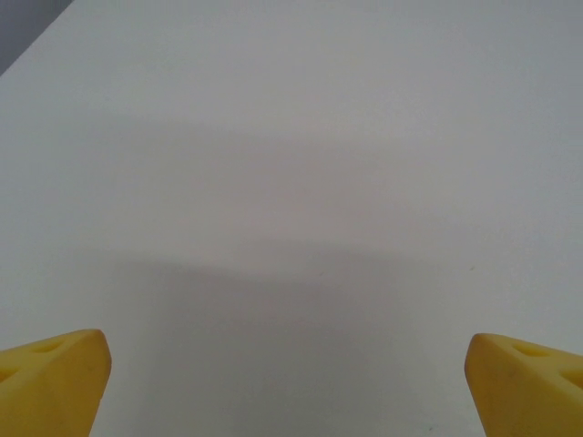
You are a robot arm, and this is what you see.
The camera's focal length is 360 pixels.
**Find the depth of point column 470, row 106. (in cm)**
In camera coordinates, point column 470, row 106 has a depth of 25 centimeters.

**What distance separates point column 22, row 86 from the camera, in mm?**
Seen from the camera, point column 22, row 86 lies at a depth of 257 millimeters.

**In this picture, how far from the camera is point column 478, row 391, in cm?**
Measured from the camera, point column 478, row 391 is 9 centimeters away.

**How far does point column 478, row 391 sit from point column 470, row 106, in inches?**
As the crow flies, point column 470, row 106 to point column 478, row 391 is 8 inches.

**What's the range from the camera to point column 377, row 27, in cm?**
The z-distance from the camera to point column 377, row 27 is 30 centimeters.

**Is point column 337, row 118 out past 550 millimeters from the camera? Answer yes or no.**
No

